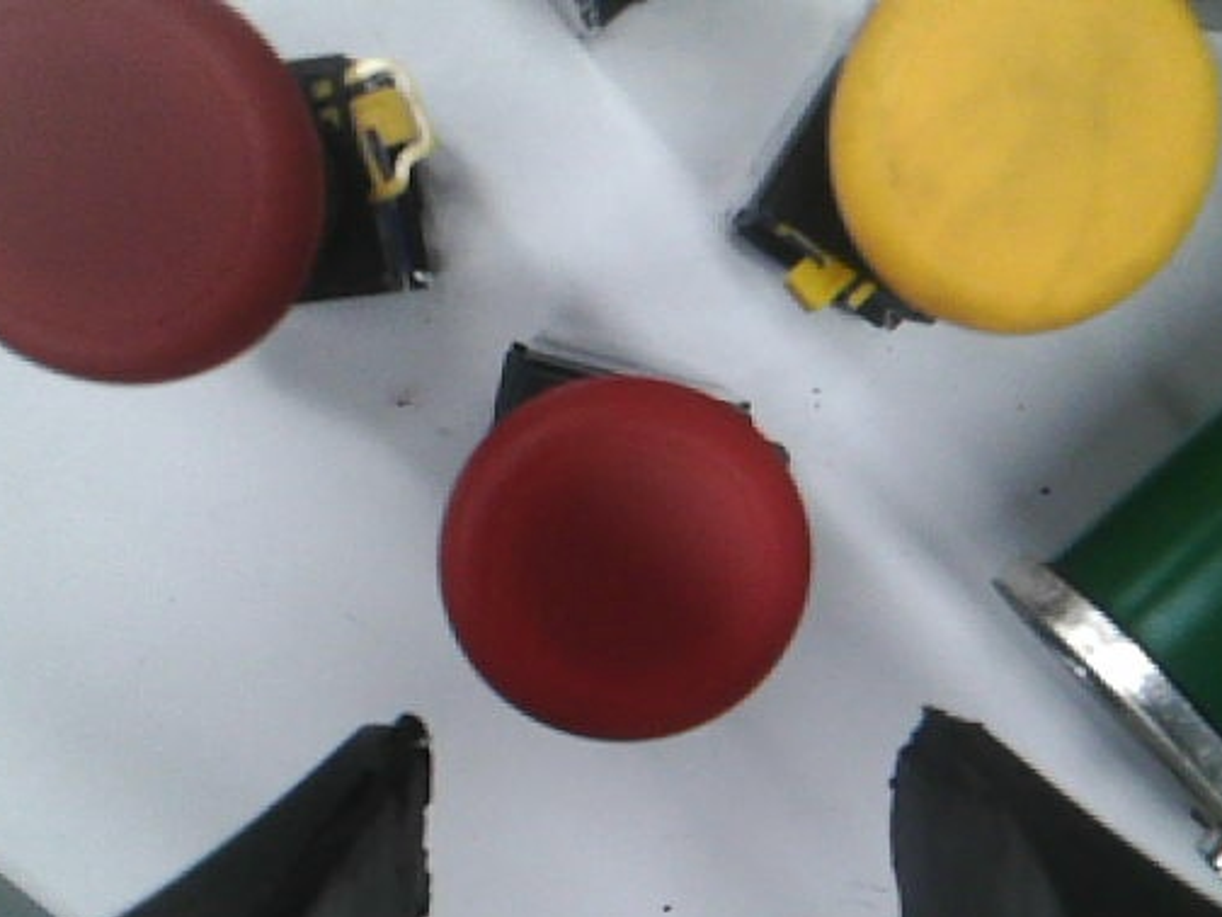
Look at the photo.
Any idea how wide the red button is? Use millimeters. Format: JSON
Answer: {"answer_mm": 38}
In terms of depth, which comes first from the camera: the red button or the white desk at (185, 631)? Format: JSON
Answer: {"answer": "red button"}
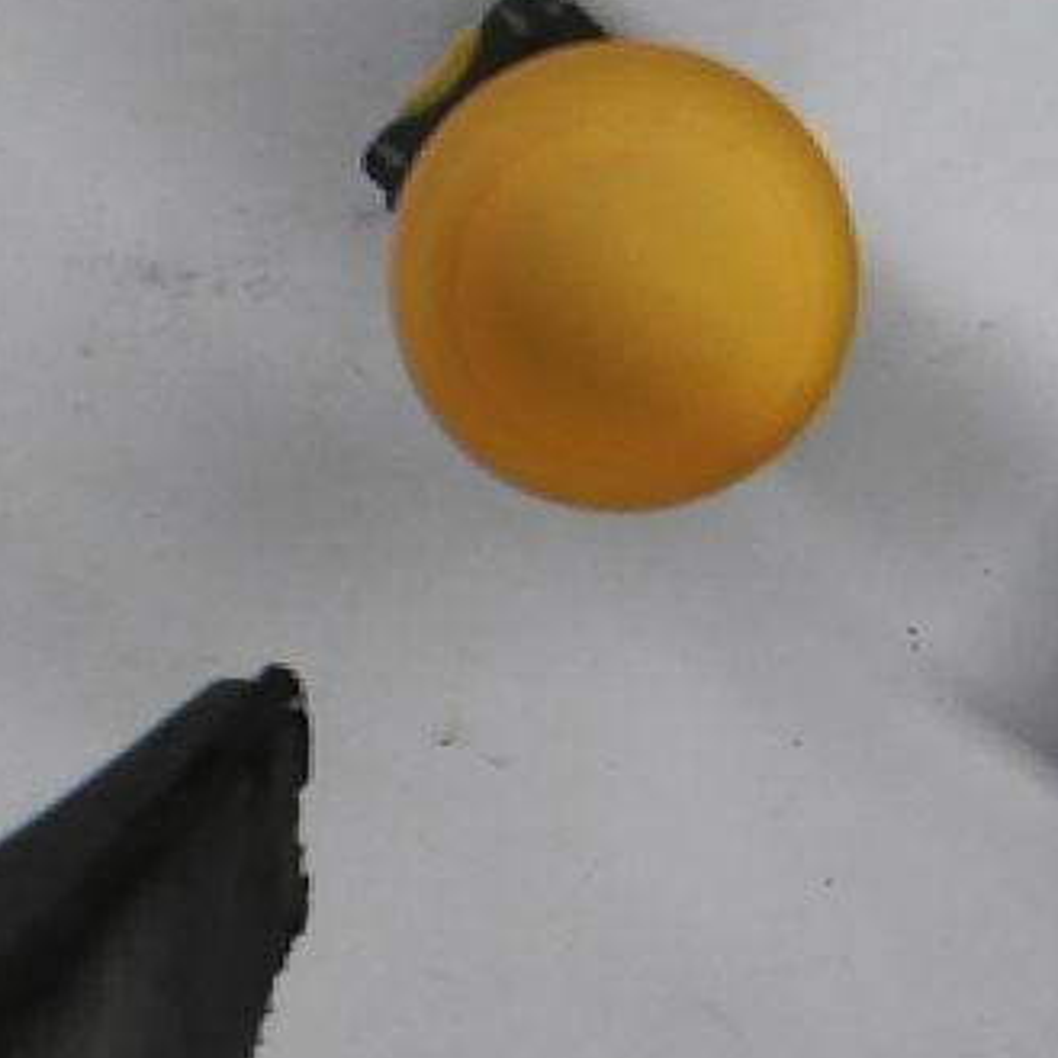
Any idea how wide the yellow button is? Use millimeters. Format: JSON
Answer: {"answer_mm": 38}
